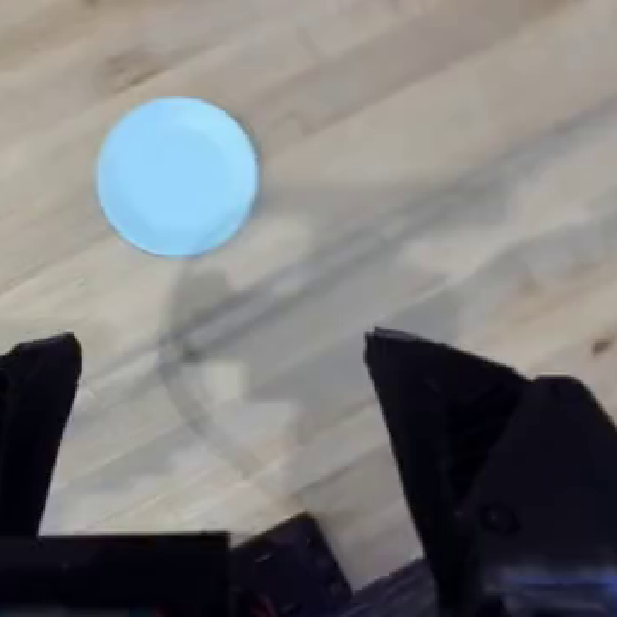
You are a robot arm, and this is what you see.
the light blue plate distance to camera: 45.1 cm
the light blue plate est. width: 11.5 cm
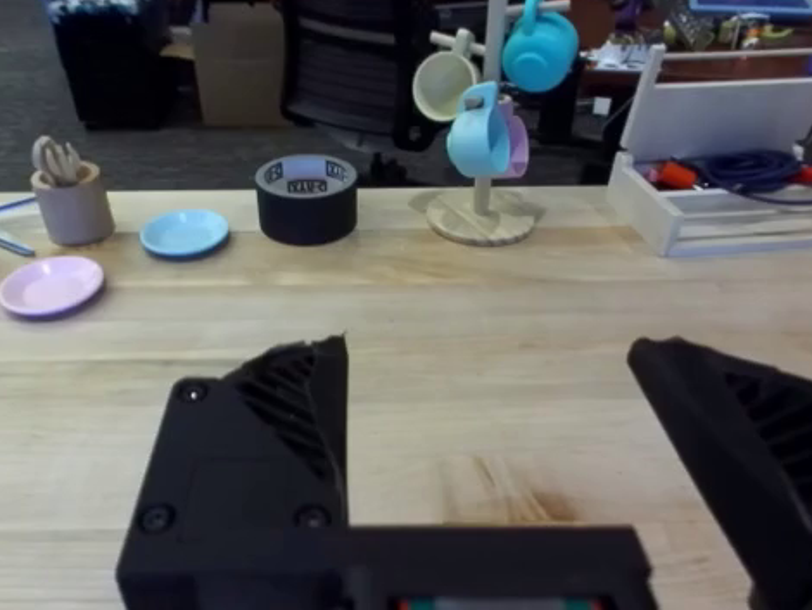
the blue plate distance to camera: 58.9 cm
